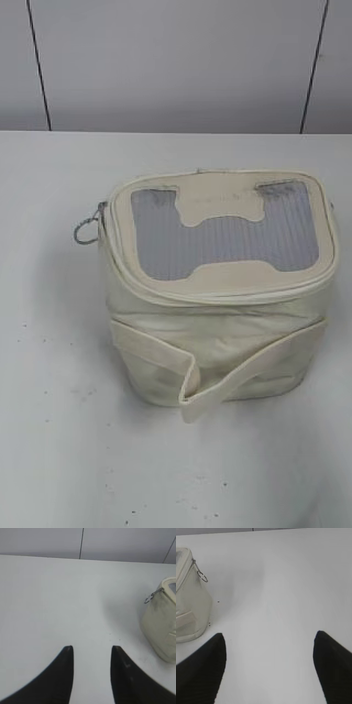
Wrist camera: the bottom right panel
Query: How far must you still advance to be level with the bag at [177, 608] (centimeters)? Digits only.
Result: 19.2
Query: The bag at [177, 608] left of the gripper? Answer yes or no.
Result: Yes
